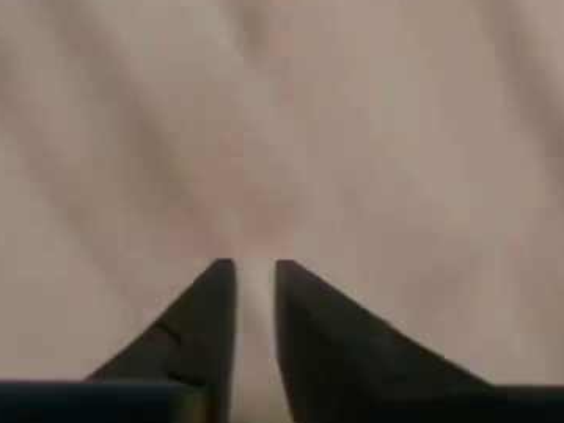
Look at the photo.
In the real scene, the spot at pixel (267, 291) and the spot at pixel (36, 354) are separated by 9.3 cm, point to point.
Looking through the camera, the spot at pixel (36, 354) is about 18.9 cm away.
The actual distance between the spot at pixel (269, 404) and the spot at pixel (134, 129) is close to 12.3 cm.
In camera coordinates, the spot at pixel (388, 132) has a depth of 19.8 cm.
Looking through the camera, the spot at pixel (267, 291) is about 20.2 cm away.
The spot at pixel (470, 263) lies at a distance from the spot at pixel (178, 285) of about 11.7 cm.
Seen from the camera, the spot at pixel (470, 263) lies at a depth of 21.5 cm.
